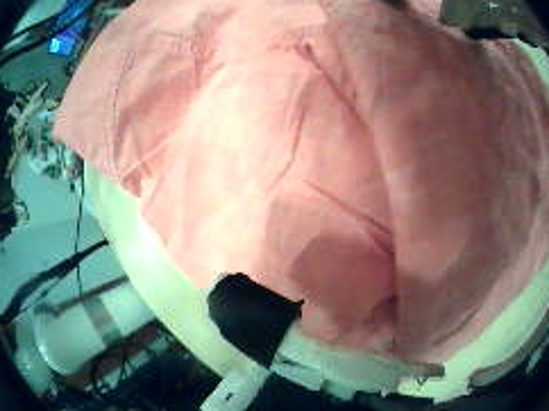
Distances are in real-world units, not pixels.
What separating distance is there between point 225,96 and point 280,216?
8.3 centimetres

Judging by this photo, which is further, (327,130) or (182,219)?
(182,219)

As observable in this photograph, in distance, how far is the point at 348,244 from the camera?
0.087 metres

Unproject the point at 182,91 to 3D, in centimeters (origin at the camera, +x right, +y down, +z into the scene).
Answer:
(-6.6, -8.0, 9.7)

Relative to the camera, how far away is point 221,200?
102mm

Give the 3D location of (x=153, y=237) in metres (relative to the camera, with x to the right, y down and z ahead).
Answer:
(-0.139, 0.038, 0.170)

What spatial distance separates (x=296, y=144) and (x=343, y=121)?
2.7 centimetres

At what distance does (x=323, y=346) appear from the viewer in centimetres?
11.0

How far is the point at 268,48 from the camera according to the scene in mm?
76

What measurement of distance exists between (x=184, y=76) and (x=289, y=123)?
0.278 feet

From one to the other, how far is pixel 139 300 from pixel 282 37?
435mm

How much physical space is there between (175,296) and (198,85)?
22.4cm

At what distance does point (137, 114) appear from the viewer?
0.301 feet

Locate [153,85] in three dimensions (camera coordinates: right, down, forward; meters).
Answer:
(-0.085, -0.081, 0.084)

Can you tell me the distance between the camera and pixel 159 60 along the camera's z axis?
0.075m

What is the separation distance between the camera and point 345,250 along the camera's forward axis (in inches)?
3.48

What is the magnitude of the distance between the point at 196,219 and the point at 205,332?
166mm

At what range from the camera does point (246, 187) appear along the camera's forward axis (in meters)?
0.098

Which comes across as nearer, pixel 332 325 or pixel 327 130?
pixel 327 130

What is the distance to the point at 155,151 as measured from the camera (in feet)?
0.372
